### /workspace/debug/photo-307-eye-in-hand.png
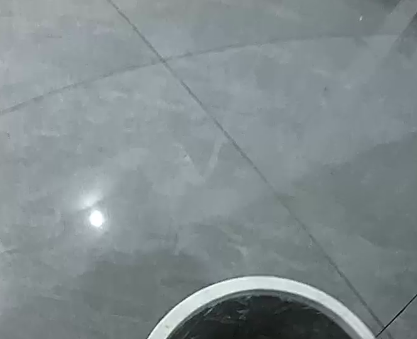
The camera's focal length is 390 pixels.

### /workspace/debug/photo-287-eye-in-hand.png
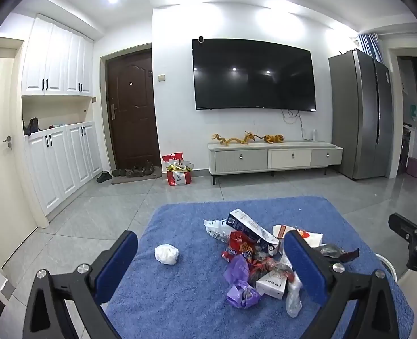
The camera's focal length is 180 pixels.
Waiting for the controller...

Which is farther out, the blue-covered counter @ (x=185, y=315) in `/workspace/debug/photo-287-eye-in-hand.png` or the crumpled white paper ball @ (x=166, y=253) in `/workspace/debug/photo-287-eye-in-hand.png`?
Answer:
The crumpled white paper ball is more distant.
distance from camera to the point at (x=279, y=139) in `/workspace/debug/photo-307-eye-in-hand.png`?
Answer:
84.9 cm.
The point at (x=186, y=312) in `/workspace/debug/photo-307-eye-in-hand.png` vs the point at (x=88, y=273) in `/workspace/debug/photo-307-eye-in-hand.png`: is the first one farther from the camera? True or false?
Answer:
false
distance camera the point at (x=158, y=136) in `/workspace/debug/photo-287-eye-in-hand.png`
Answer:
Around 202.9 cm.
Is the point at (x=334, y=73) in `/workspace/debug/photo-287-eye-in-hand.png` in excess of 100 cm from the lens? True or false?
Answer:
true
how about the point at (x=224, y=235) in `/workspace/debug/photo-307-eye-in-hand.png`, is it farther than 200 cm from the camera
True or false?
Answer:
false
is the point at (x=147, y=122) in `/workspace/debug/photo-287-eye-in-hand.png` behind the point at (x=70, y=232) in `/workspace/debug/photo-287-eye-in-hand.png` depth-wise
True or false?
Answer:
true
